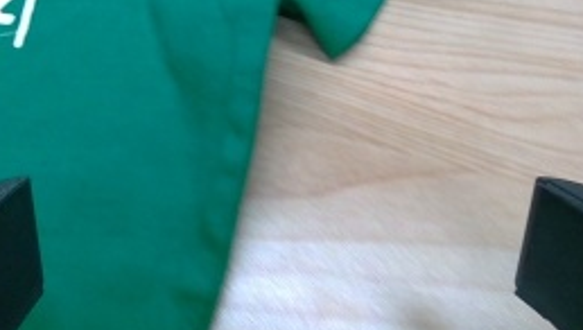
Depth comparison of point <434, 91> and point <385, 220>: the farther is point <434, 91>.
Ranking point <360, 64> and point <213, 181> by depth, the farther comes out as point <360, 64>.
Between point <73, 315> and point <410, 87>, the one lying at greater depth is point <410, 87>.
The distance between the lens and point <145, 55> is 0.153 meters.
